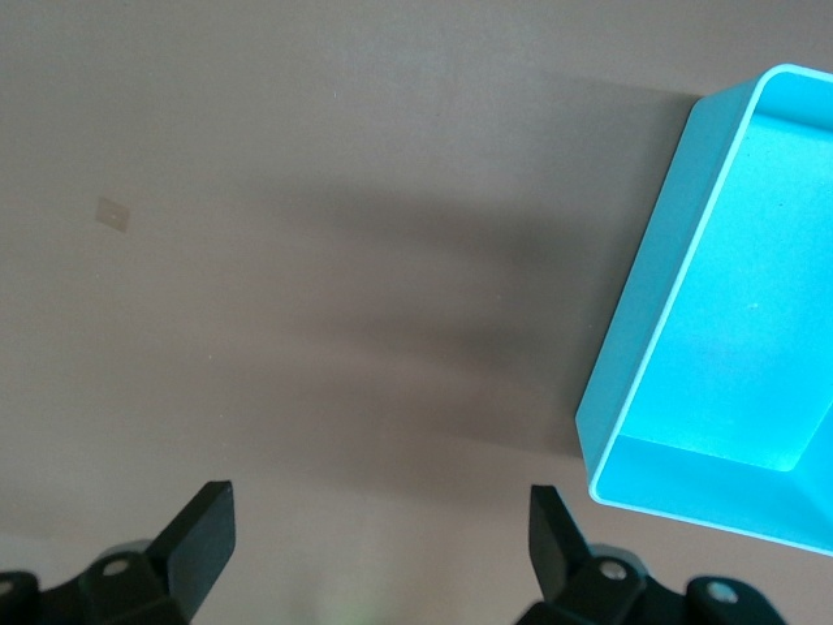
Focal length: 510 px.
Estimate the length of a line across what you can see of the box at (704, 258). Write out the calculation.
Physical size ≈ 32.6 cm
Opposite edges: (704, 98), (704, 524)
Size in the image = 524 - 98 = 426 px
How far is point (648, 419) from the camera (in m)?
0.48
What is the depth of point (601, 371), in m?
0.44
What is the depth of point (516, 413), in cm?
48.7
